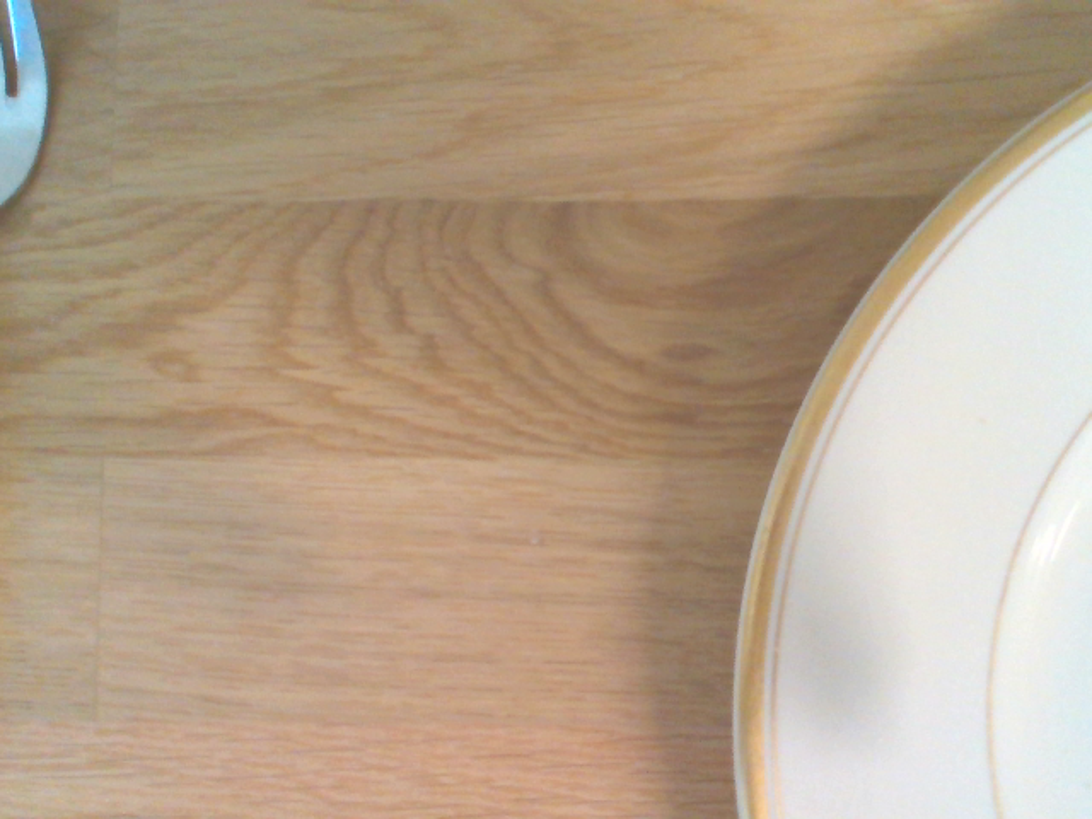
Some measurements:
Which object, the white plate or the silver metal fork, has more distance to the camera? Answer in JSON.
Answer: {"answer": "silver metal fork"}
